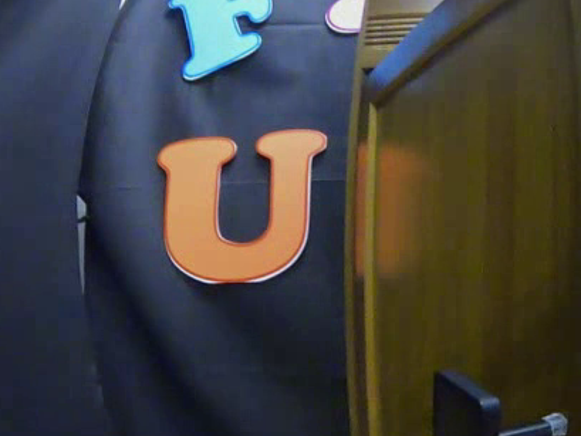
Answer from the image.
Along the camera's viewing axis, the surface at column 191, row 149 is 85.1 centimetres out.
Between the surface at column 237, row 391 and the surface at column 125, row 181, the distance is 49.8 centimetres.
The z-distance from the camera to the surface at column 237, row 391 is 79.5 centimetres.
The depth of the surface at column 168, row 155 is 85.7 centimetres.
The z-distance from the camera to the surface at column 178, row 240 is 83.7 centimetres.
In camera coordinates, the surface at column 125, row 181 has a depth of 85.9 centimetres.
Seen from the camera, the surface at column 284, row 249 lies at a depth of 79.0 centimetres.
